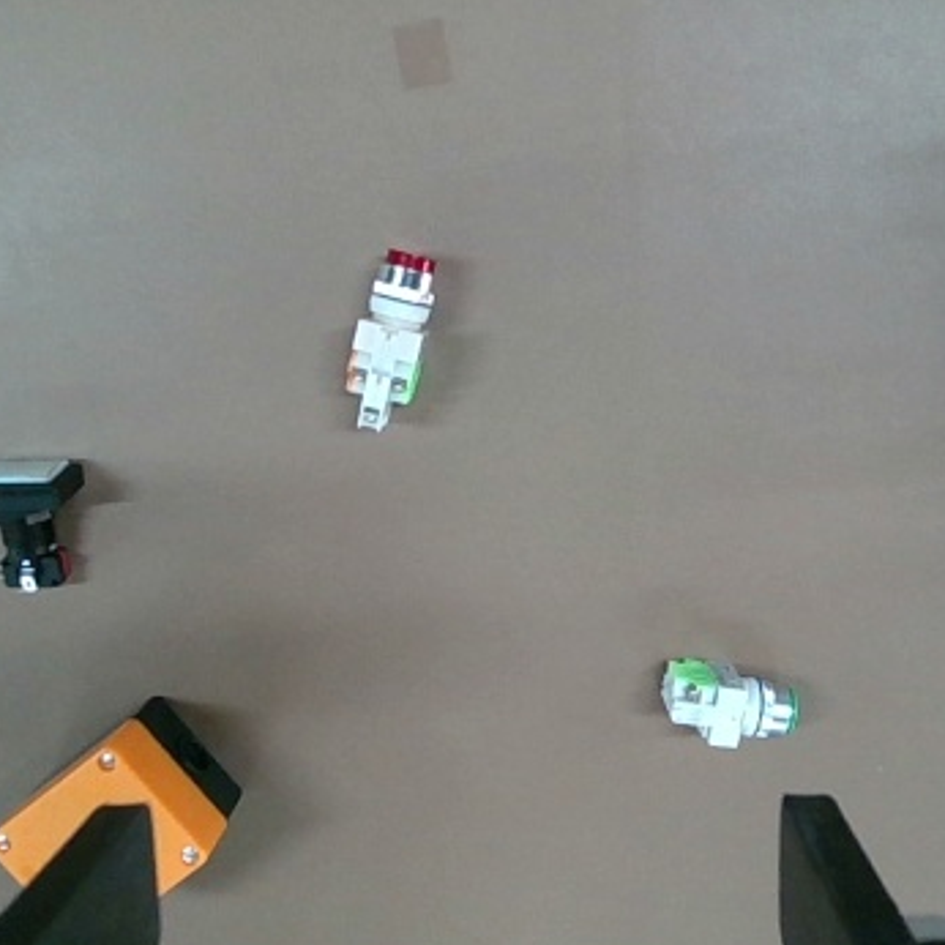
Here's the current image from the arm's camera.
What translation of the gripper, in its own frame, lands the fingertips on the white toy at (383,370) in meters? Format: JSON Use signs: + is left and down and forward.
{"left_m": 0.061, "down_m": -0.059, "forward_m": 0.322}
